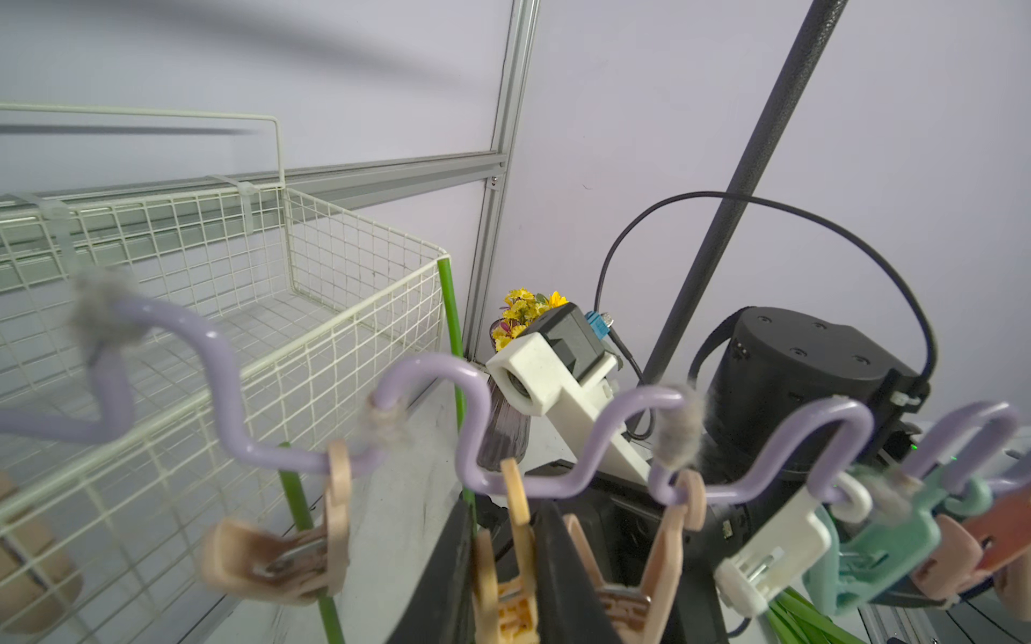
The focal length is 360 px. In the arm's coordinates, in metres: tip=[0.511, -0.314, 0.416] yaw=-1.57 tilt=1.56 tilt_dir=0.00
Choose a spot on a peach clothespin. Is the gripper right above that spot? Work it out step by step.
Peach clothespin: at (502, 615)
Going straight down, the gripper lands at: (507, 521)
Error right in the picture ≈ 0.001 m
Error up in the picture ≈ -0.016 m
Picture right, in the arm's axes = (cos(yaw), sin(yaw)) = (cos(-1.57), sin(-1.57)) = (0.001, -1.000)
Picture up, in the arm's axes = (-sin(yaw), cos(yaw)) = (1.000, 0.001)
Move = error right · picture right + error up · picture up = 0.001 · (0.001, -1.000) + (-0.016) · (1.000, 0.001) = (-0.016, -0.001) m
Target = tip + move = (0.511, -0.314) + (-0.016, -0.001) = (0.495, -0.315) m
Distance to move = √((-0.016)² + (-0.001)²) = 0.016 m
Lined up (within 0.02 m)? 0.016 < 0.02, so yes
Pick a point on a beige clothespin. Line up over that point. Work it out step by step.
Beige clothespin: at (639, 607)
Going straight down, the gripper lands at: (507, 521)
Error right in the picture ≈ 0.045 m
Error up in the picture ≈ -0.003 m
Picture right, in the arm's axes = (cos(yaw), sin(yaw)) = (cos(-1.57), sin(-1.57)) = (0.001, -1.000)
Picture up, in the arm's axes = (-sin(yaw), cos(yaw)) = (1.000, 0.001)
Move = error right · picture right + error up · picture up = 0.045 · (0.001, -1.000) + (-0.003) · (1.000, 0.001) = (-0.003, -0.045) m
Target = tip + move = (0.511, -0.314) + (-0.003, -0.045) = (0.508, -0.359) m
Distance to move = √((-0.003)² + (-0.045)²) = 0.045 m
Already lined up (within 0.02 m)? 0.045 ≥ 0.02, so no
